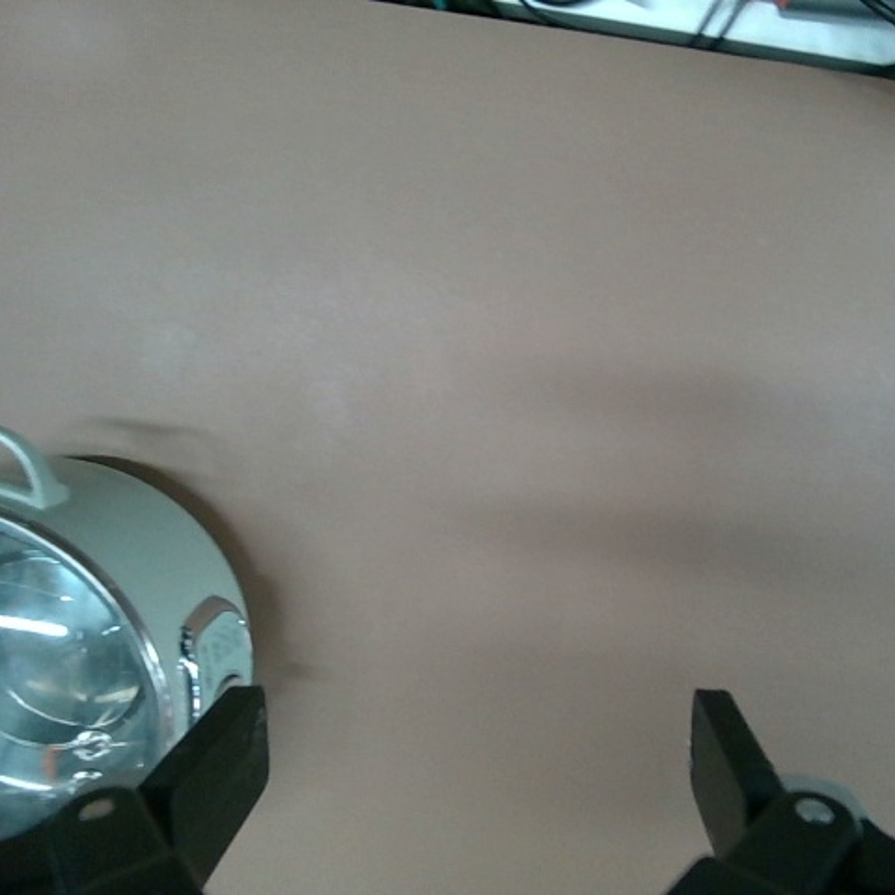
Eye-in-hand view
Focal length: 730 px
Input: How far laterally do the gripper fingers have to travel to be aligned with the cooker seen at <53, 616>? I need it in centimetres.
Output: It's 29.0 centimetres left.
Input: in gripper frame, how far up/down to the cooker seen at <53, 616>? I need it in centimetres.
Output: It's 6.5 centimetres down in the gripper's frame.
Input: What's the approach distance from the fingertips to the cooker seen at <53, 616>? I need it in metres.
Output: Close to 0.286 metres.
